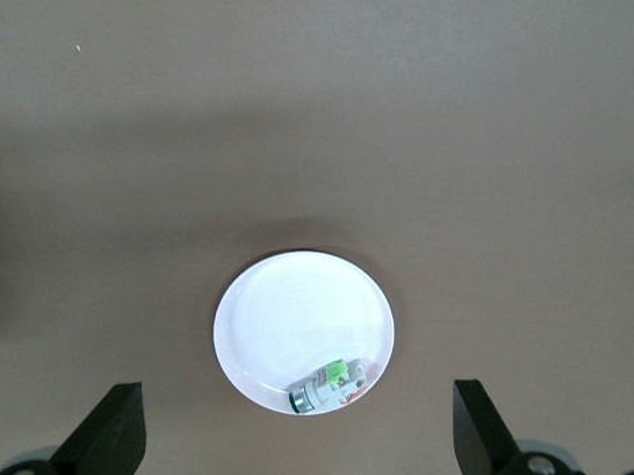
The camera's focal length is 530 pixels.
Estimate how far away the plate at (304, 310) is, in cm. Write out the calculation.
Actual span ≈ 18.5 cm
Edges: (216, 354), (388, 305)
Apparent span = √((388 − 216)² + (354 − 305)²) = 179 px
Depth = focal length × actual span / apparent span = 530 × 18.5 / 179 = 54.8 cm
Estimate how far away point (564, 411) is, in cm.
59.1
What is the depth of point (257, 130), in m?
0.504
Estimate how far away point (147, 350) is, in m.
0.555
